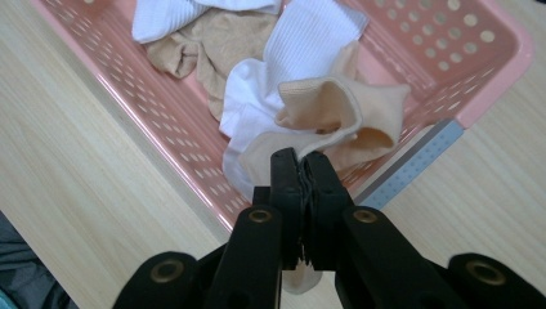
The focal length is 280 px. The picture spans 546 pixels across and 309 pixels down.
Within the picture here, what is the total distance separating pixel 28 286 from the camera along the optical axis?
0.964ft

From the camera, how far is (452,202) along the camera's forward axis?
0.241 meters

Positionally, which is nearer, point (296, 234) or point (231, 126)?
point (296, 234)

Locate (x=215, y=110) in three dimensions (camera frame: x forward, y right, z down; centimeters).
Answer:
(24.8, -5.0, -3.9)

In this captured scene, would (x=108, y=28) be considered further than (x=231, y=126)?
Yes

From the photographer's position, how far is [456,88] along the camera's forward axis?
0.202m

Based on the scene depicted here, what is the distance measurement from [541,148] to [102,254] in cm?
40.3

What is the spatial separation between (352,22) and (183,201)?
8.63 inches

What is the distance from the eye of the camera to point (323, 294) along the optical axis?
24.3 cm

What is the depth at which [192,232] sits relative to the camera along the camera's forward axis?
0.831 ft

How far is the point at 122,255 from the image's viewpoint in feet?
0.844

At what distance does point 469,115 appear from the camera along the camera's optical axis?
165 millimetres

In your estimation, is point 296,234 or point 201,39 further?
point 201,39

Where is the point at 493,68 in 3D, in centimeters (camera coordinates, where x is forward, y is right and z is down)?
(17.4, 13.9, -5.4)

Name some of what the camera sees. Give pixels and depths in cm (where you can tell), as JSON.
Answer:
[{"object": "beige sock", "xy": [335, 112]}, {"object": "white socks", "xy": [303, 44], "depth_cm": 24.0}, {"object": "basket", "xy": [155, 102]}]

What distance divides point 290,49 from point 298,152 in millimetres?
145

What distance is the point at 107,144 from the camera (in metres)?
0.264

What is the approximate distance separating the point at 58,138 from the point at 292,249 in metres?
0.286
